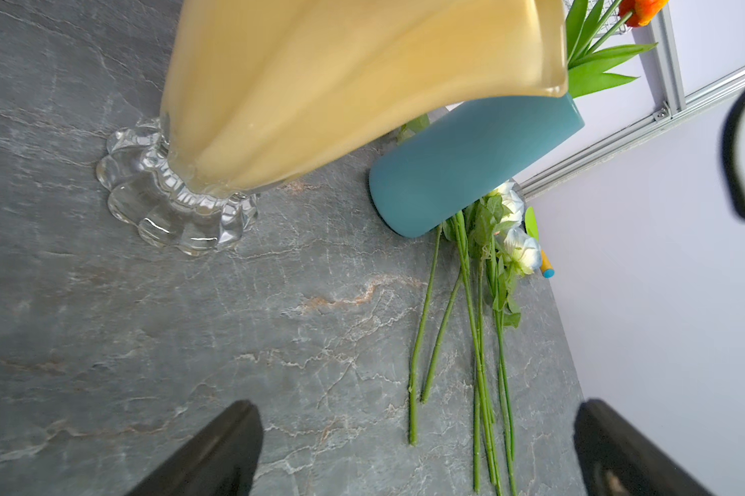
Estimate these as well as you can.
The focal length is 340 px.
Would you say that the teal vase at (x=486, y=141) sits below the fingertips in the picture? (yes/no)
No.
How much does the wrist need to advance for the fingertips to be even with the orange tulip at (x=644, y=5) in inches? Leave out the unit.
11.0
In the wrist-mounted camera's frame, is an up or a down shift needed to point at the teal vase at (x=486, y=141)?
up
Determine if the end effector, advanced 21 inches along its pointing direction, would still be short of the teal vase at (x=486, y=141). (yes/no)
No.
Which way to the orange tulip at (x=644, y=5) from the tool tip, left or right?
right
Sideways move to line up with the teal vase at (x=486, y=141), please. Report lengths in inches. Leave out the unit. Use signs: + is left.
-2.7
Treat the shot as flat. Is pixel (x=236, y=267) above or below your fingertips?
Above.
